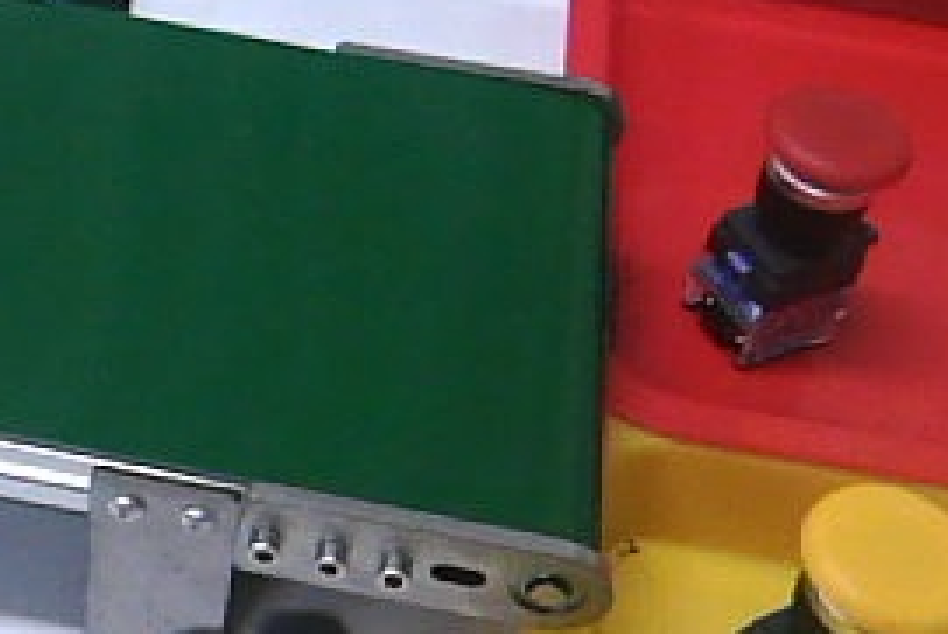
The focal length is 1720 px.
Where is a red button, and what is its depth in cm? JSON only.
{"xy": [837, 138], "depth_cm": 44.8}
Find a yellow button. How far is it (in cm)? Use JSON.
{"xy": [893, 572], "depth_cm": 35.6}
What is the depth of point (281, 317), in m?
0.403
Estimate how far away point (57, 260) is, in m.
0.409
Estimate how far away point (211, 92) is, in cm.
45.4
